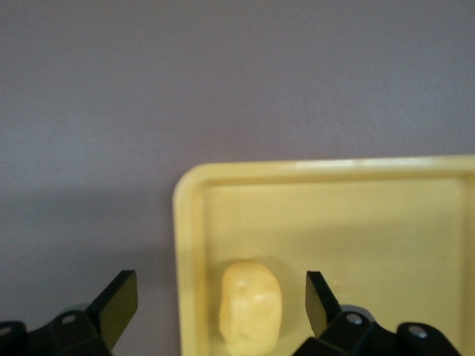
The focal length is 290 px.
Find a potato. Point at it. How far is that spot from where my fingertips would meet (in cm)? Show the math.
Where the fingertips would meet: at (221, 289), depth ≈ 16.4 cm
Potato: at (251, 308), depth ≈ 27.2 cm
Forward = object depth - fingertip depth = 27.2 - 16.4 = 10.8 cm
Right of the fingertips ≈ 2.1 cm
Down from the fingertips ≈ 5.8 cm
Straight-line distance = sqrt(forward^2 + right^2 + down^2) = sqrt(10.8^2 + 2.1^2 + 5.8^2) = 12.4 cm
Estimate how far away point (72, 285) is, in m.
0.299
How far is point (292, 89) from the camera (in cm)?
29.0
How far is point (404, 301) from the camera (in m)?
0.307
